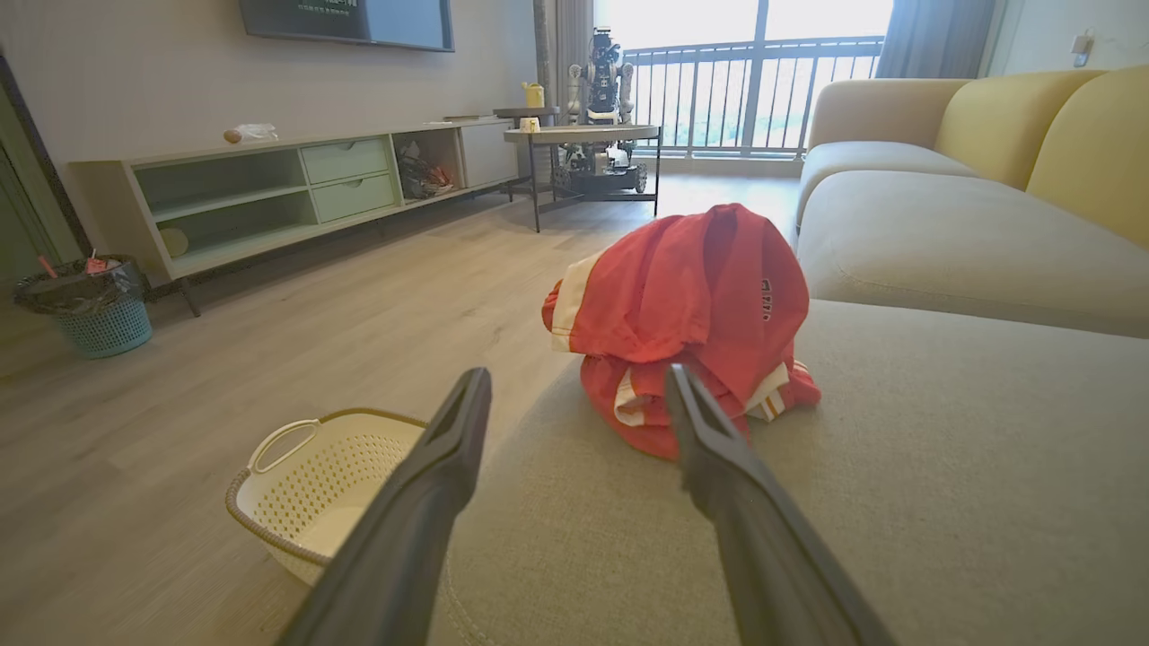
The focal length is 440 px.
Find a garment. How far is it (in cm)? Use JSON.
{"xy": [690, 315], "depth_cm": 27.0}
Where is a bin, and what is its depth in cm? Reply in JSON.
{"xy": [91, 306], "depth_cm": 116.4}
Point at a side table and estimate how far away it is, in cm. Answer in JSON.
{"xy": [583, 135], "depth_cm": 201.3}
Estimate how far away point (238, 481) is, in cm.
59.9
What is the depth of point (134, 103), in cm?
139.4
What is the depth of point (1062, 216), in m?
0.875
